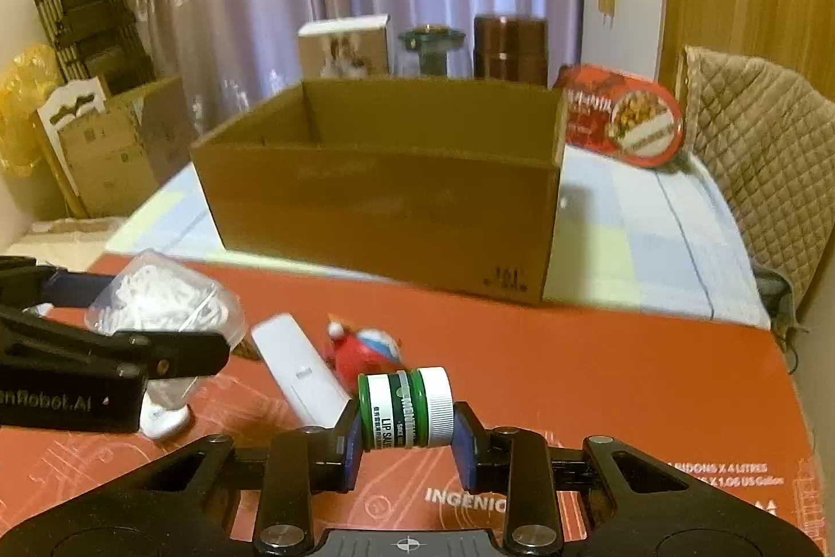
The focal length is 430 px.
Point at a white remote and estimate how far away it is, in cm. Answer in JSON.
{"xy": [300, 377], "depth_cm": 29.4}
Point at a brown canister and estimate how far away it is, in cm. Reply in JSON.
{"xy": [510, 46], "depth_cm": 49.9}
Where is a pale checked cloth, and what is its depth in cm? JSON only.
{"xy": [639, 233], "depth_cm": 41.4}
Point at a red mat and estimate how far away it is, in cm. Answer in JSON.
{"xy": [610, 371], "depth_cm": 29.5}
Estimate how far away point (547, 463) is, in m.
0.079
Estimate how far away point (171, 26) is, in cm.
133.7
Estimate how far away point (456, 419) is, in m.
0.122
